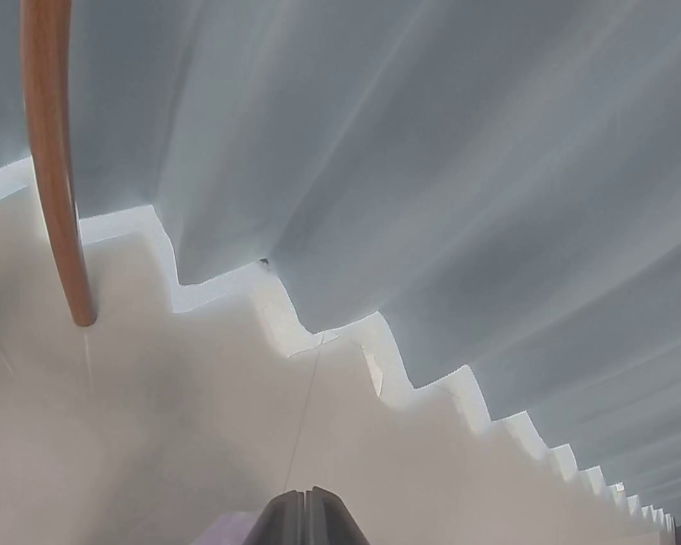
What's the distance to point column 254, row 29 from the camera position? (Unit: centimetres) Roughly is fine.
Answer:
27cm.
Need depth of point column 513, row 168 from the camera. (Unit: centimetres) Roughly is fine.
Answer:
Depth: 31cm.
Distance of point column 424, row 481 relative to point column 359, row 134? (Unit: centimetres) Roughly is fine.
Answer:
I'd say 51cm.
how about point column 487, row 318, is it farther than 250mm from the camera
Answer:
yes
